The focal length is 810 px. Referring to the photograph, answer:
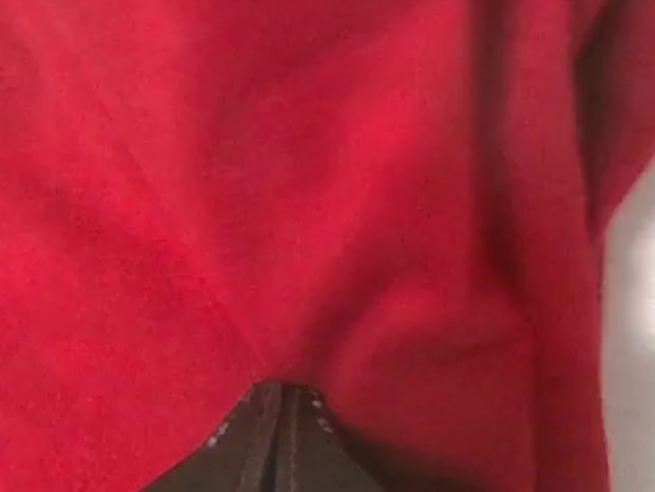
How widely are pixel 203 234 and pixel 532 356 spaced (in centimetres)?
5.6

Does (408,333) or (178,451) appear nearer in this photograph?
(408,333)

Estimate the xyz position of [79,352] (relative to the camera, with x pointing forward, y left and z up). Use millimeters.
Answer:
(159, 49, -21)

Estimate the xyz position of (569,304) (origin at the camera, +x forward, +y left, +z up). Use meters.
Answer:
(0.113, -0.034, -0.008)

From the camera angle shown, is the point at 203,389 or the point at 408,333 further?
the point at 203,389

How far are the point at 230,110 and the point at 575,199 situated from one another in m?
0.054

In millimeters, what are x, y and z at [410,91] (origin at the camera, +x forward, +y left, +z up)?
(116, -11, 21)

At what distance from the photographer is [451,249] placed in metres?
0.116

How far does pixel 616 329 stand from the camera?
0.406 ft

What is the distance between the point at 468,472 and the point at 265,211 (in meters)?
0.051

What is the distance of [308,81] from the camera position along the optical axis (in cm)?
12.6

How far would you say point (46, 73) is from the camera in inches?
6.14

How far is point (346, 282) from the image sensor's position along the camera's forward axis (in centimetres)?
12.2

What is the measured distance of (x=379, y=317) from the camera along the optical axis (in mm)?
121

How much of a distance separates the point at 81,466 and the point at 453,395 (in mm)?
84

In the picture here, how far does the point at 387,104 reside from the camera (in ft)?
0.388

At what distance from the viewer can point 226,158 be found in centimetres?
13.0

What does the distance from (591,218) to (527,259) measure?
1.0 centimetres

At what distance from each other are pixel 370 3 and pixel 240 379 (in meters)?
0.066

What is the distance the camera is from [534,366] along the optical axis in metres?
0.118

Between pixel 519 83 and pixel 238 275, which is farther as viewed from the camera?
pixel 238 275
